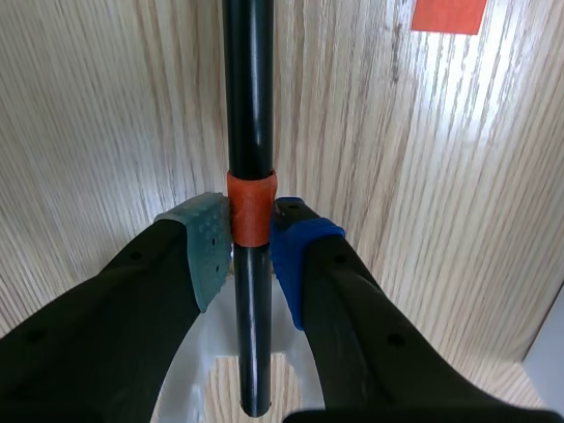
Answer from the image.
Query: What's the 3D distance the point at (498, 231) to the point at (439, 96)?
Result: around 66 mm
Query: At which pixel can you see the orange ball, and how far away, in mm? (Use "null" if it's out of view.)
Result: null
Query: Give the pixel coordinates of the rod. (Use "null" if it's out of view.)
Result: (248, 67)
